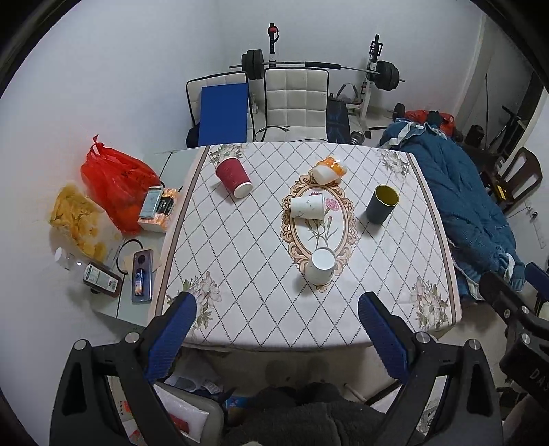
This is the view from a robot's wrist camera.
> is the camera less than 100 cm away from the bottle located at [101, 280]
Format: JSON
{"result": true}
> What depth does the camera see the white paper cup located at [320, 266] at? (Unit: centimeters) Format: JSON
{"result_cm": 43.7}
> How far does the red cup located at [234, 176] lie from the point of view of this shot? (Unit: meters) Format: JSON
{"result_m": 0.602}
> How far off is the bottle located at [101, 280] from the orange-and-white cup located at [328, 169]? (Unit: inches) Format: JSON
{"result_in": 29.2}
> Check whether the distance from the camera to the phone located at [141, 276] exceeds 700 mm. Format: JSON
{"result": false}
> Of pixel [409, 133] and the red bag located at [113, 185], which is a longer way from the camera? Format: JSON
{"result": "pixel [409, 133]"}
